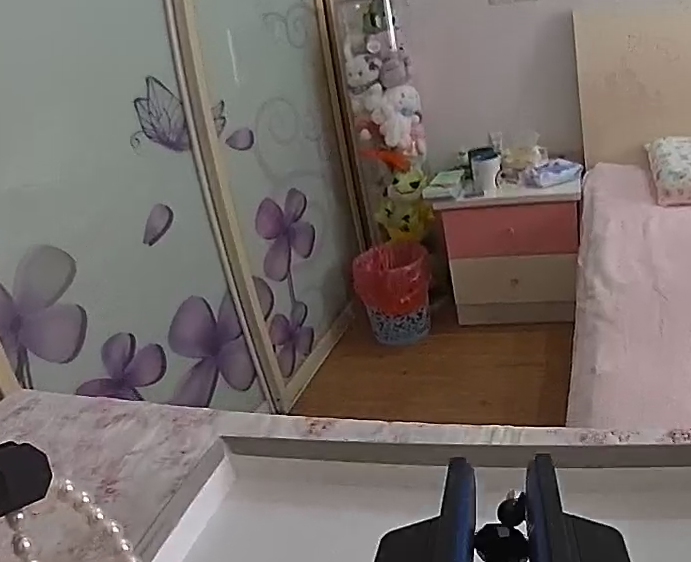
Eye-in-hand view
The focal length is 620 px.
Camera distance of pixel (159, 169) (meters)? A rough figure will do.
1.4 m.
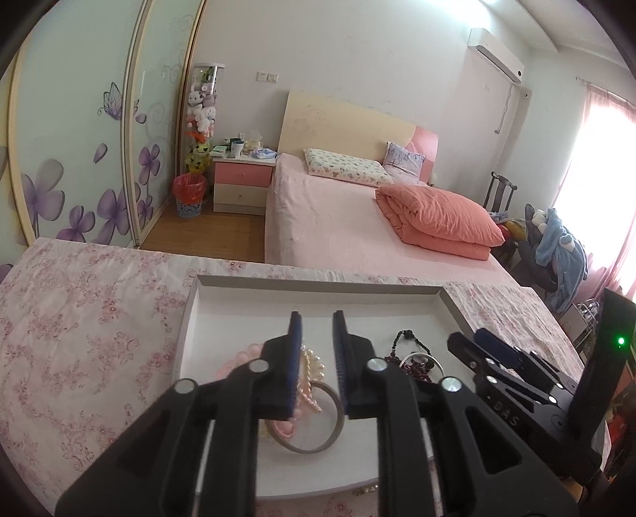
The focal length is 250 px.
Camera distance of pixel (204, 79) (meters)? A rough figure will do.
1.3 m.
